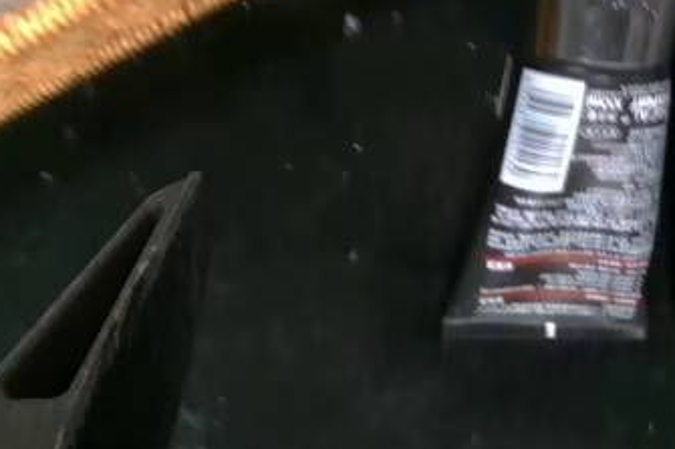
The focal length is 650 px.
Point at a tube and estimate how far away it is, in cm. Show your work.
Pixel: (581, 152)
Edges: (505, 147), (662, 168)
Size in the image = sqrt((662 - 505)^2 + (168 - 147)^2) = 158 px
Physical size ≈ 5.0 cm
Distance = focal length * physical size / size in the image = 650 * 5.0 / 158 = 20.6 cm
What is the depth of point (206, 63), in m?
0.220
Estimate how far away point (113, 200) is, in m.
0.224
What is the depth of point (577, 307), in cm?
23.4
